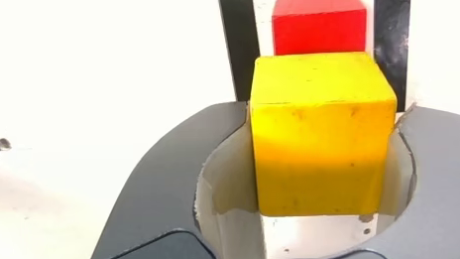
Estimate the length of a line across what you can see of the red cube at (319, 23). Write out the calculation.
Real span ≈ 3.9 cm
Edges: (273, 26), (365, 22)
Span in pixels = √((365 − 273)² + (26 − 22)²) = 92 px
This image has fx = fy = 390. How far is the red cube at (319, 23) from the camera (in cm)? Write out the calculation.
Distance from the camera = focal length × real span ÷ span in pixels = 390 × 3.9 ÷ 92 = 16.5 cm
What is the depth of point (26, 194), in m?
0.284
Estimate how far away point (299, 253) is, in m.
0.289
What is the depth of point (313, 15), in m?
0.163
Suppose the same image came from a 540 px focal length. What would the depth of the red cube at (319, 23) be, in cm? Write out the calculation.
Distance from the camera = focal length × real span ÷ span in pixels = 540 × 3.9 ÷ 92 = 22.9 cm
